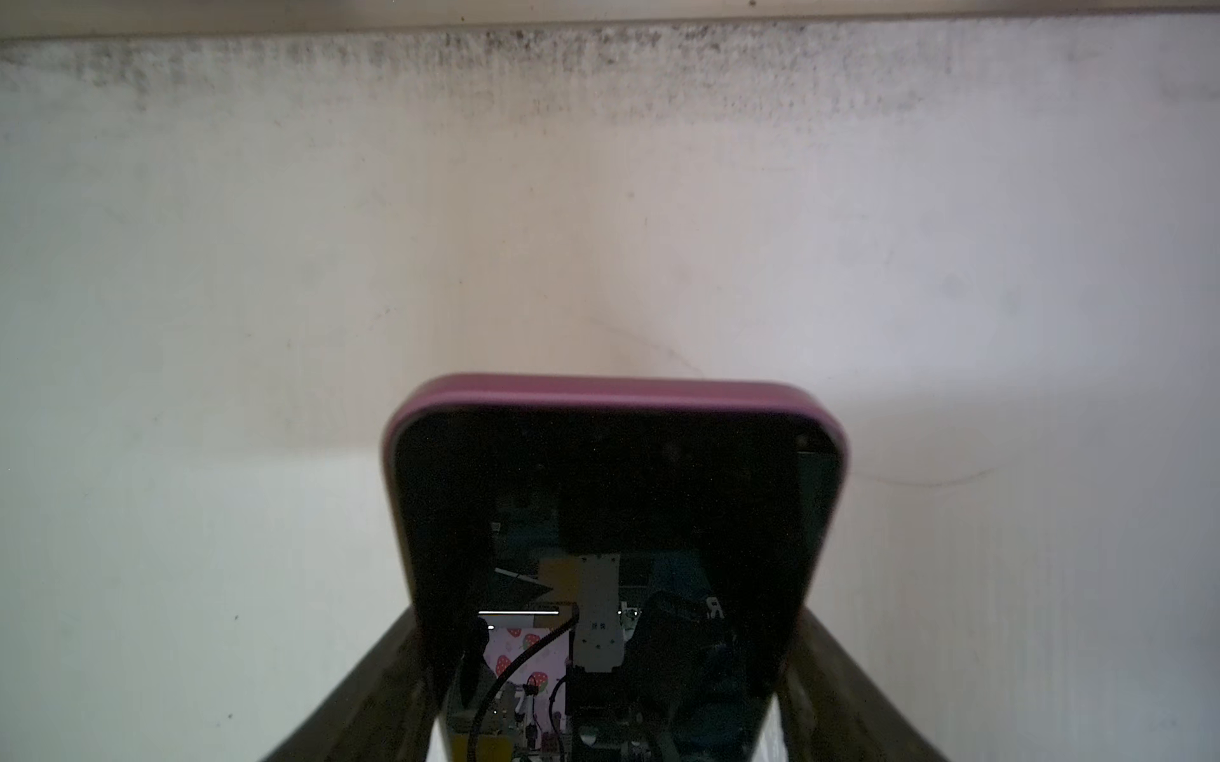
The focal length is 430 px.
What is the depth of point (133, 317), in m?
0.133
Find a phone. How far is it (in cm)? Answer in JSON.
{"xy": [658, 583], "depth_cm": 7.7}
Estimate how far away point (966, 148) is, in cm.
14.3
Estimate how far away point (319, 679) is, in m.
0.137
